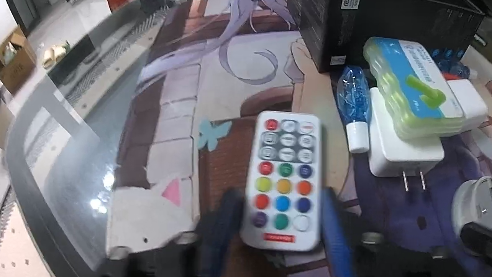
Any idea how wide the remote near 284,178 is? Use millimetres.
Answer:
41 mm.
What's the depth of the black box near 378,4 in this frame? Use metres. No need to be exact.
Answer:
0.13 m.
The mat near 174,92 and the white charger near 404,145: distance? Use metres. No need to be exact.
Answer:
0.17 m.
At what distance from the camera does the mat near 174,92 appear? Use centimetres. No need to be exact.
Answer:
17 cm.
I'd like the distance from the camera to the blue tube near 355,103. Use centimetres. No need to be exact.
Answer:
13 cm.
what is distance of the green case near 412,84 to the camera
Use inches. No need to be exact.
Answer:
5 in.
